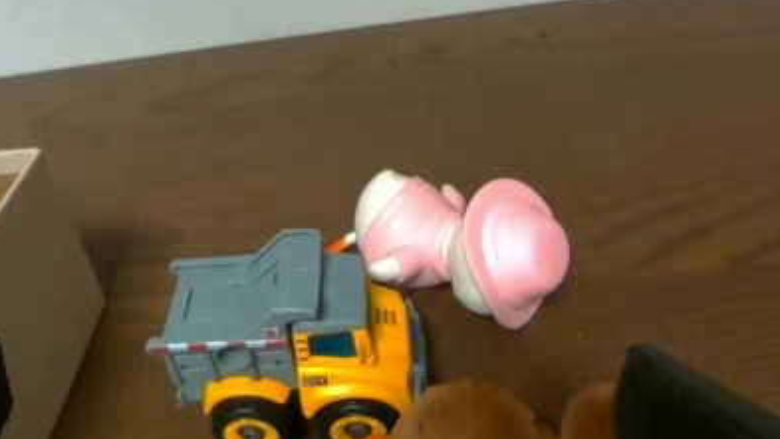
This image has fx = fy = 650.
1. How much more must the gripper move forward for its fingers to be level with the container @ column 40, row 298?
155 mm forward.
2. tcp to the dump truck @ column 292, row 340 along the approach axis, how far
Estimated 110 mm.
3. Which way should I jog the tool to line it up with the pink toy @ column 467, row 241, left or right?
The answer is right.
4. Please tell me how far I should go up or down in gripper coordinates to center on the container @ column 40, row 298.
You'd move 102 mm down.
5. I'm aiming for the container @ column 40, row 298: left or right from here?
My answer: left.
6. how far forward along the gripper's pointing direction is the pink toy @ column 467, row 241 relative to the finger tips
That'd be 166 mm.
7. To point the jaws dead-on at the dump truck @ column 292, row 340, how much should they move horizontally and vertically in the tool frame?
Shift 4 mm left and 85 mm down.
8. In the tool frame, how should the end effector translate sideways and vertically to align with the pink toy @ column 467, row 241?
Move the gripper 70 mm right and 78 mm down.
